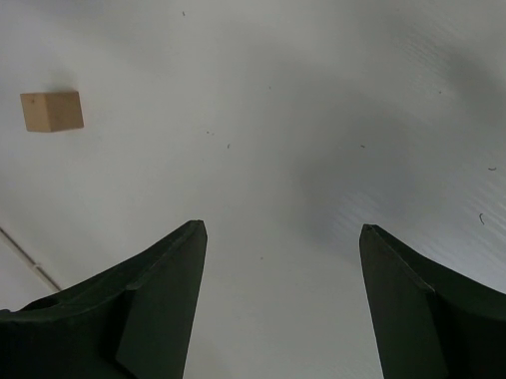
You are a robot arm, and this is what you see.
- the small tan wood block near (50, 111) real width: 0.029 m
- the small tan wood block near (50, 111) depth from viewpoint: 0.295 m
